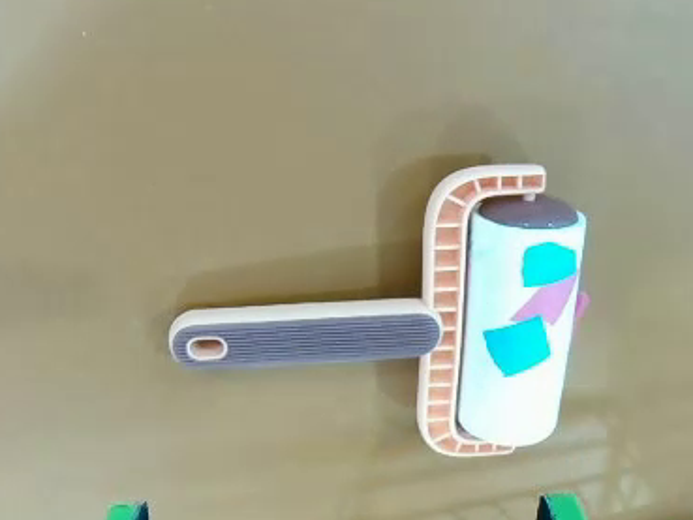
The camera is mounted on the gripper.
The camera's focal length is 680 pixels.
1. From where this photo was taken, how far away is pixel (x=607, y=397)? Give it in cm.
34.6 centimetres
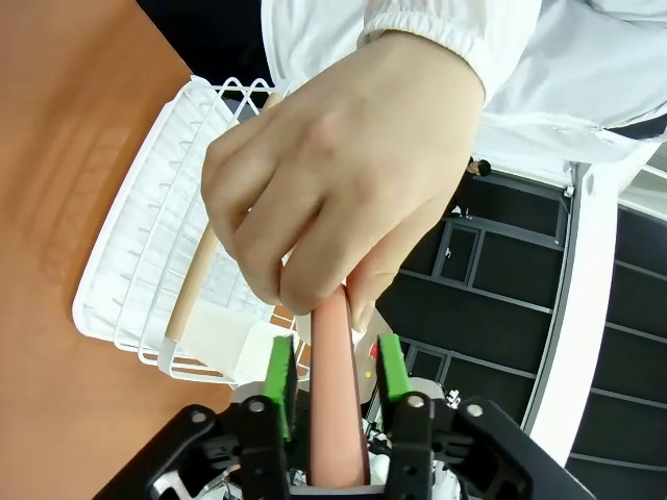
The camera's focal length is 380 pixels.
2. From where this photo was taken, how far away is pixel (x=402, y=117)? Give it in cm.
15.4 centimetres
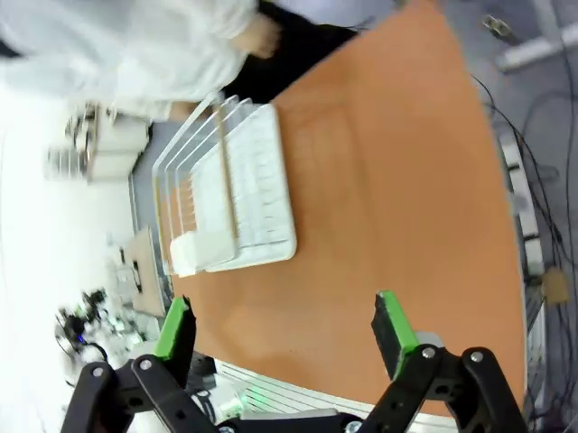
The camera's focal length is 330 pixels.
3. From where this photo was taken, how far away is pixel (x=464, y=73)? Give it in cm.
33.2 centimetres
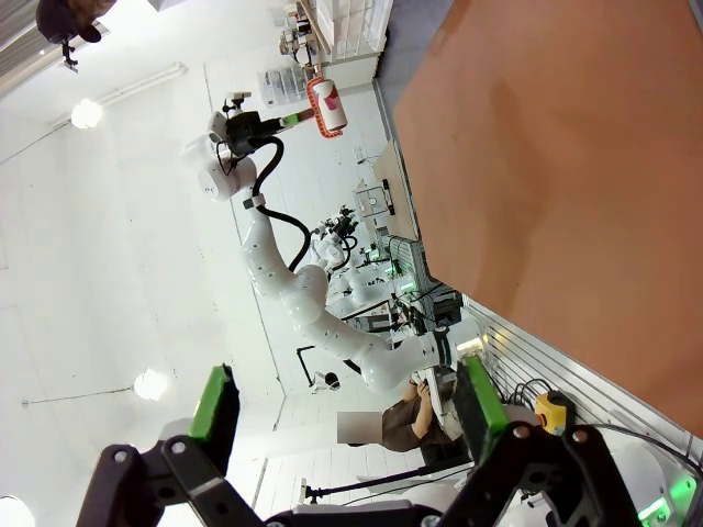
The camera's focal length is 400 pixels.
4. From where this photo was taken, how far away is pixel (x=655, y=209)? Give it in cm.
28.4 centimetres
